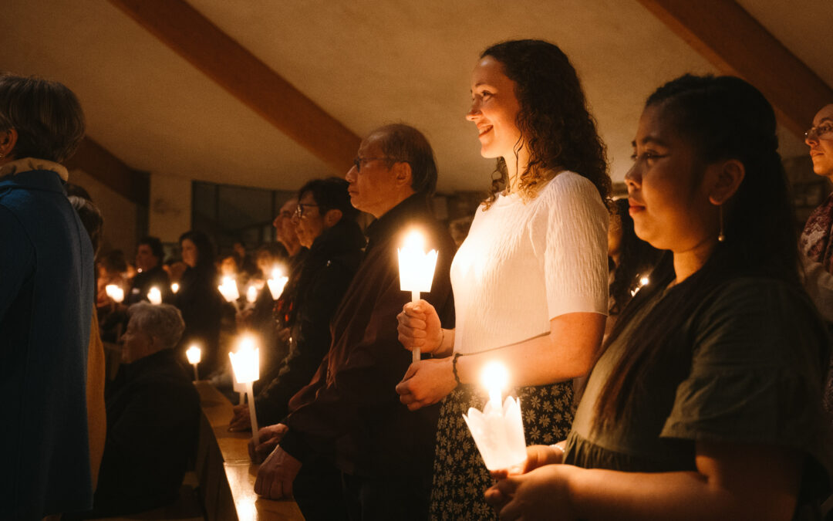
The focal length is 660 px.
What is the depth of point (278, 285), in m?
3.127
